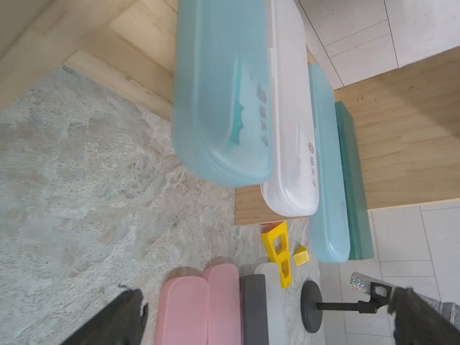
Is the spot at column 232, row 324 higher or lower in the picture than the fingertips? lower
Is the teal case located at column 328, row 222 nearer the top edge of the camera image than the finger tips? yes
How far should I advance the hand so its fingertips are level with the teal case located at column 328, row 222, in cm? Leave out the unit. 13.0
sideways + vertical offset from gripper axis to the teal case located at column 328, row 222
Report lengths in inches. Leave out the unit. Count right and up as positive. (2.2, -3.2)
